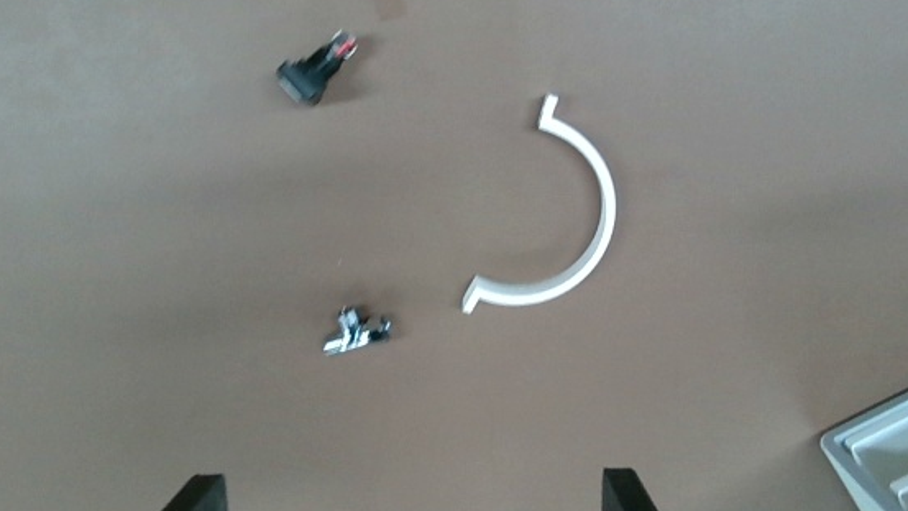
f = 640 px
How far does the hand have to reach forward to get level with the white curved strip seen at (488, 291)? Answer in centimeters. around 38.8 centimeters
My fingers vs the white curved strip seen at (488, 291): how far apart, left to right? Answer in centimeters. right: 3.6 centimeters
